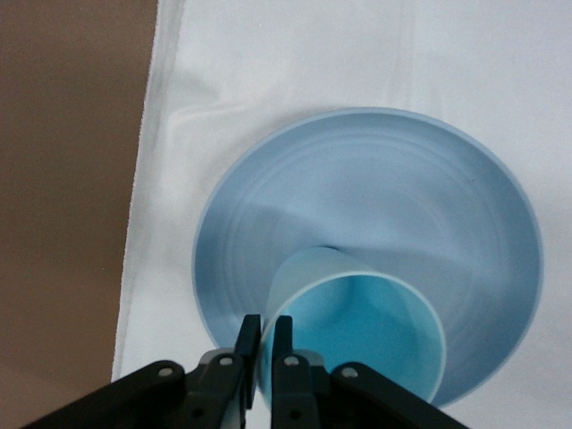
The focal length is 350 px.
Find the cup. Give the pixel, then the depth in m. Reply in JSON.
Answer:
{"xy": [365, 332], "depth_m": 0.190}

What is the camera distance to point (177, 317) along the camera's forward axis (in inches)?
9.65

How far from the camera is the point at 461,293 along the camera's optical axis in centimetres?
21.6

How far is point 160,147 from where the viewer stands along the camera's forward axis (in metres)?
0.214

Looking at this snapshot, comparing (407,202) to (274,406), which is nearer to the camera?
(274,406)

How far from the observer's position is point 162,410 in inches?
4.20

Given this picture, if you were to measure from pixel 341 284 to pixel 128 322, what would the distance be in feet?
0.520

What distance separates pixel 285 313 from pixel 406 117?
0.441 ft

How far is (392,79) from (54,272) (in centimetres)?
26.0

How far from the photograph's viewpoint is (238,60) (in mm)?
196

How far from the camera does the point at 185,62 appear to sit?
0.199 metres

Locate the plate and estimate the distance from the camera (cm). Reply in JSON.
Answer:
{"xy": [375, 206], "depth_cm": 20.7}

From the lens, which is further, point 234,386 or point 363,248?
point 363,248

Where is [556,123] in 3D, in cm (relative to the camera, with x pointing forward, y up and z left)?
(18.7, 5.2, -14.6)

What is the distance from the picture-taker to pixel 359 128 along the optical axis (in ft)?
0.640

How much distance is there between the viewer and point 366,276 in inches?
7.99

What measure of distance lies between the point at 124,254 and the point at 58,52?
13.0cm

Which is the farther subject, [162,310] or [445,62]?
[162,310]

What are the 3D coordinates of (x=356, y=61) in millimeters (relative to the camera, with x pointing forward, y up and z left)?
(189, 86, -37)
